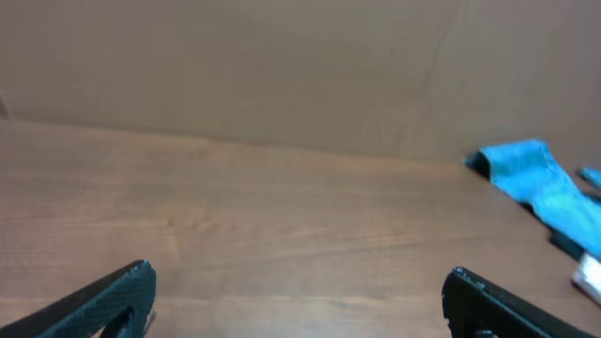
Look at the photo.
Question: What's the range from the camera to the spot at (260, 204)?
A) 96 centimeters B) 181 centimeters C) 50 centimeters
Answer: C

Question: What's the range from the camera to the spot at (343, 57)?
A) 27 centimeters B) 273 centimeters C) 58 centimeters D) 126 centimeters
Answer: C

Question: Any idea how far the spot at (408, 148) is from the spot at (62, 79)?
A) 43 centimeters B) 72 centimeters
Answer: B

Question: Is the spot at (543, 122) nearer to the camera than the spot at (163, 180), or the other way round?
A) the spot at (543, 122) B) the spot at (163, 180)
Answer: B

Question: Find the depth of the spot at (408, 148).
A) 73 centimeters B) 35 centimeters C) 152 centimeters
Answer: A

Question: Let me know the depth of the spot at (304, 58).
A) 454 centimeters B) 115 centimeters C) 228 centimeters D) 58 centimeters
Answer: D

Question: How far does the spot at (62, 79) lie from the point of view of this shot?
A) 55 centimeters B) 260 centimeters C) 25 centimeters D) 120 centimeters
Answer: A

